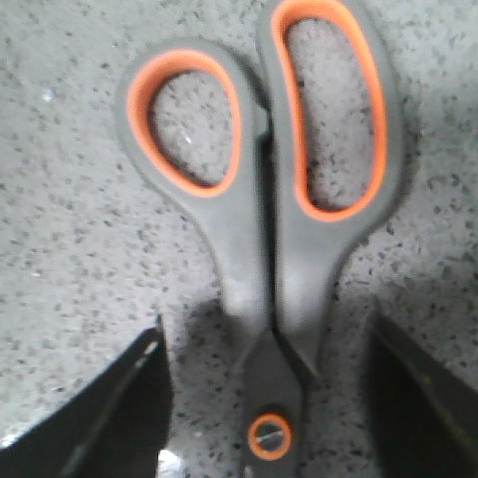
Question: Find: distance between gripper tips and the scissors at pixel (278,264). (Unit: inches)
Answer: It measures 1.0 in.

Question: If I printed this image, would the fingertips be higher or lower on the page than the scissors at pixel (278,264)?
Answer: In the image, the fingertips appear lower than the scissors at pixel (278,264).

